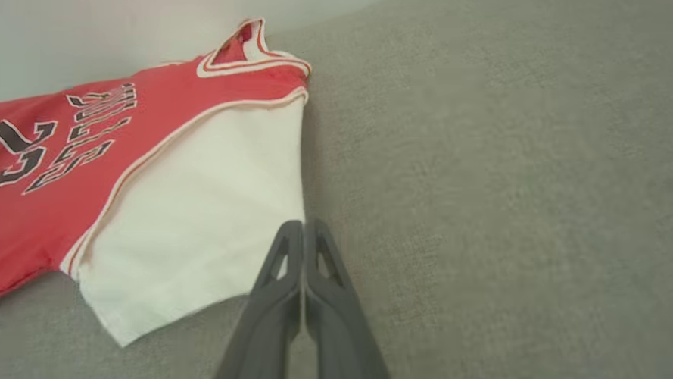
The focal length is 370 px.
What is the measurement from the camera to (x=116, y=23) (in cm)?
43.4

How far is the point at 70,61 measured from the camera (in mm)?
454

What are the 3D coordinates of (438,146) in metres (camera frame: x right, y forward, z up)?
(0.057, 0.212, 0.024)

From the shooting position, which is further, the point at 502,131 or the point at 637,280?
the point at 502,131

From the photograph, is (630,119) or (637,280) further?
(630,119)

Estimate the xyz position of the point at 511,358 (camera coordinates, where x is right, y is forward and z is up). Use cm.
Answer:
(7.0, 14.5, -6.7)

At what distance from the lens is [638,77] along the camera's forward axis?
8.79 inches

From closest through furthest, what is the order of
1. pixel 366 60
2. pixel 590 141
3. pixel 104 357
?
pixel 104 357
pixel 590 141
pixel 366 60

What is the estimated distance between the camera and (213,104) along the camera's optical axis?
10.26 inches

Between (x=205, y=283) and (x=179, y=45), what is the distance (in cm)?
39.3

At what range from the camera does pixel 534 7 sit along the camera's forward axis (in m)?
0.28

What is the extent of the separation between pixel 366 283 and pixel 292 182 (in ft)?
0.21

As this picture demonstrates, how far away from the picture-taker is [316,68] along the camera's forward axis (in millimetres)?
280

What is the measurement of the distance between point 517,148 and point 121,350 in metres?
0.23

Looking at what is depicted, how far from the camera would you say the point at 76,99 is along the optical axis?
1.157 ft

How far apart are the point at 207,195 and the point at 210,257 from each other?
37 millimetres

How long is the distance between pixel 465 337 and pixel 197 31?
457mm

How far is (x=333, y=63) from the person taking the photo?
280 millimetres

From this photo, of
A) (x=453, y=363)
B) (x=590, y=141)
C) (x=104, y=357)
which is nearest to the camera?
(x=453, y=363)

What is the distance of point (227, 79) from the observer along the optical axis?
0.29 m

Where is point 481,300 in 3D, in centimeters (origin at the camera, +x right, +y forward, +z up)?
(6.3, 15.9, -4.8)

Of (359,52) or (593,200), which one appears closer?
(593,200)

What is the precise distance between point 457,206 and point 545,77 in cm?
11.0
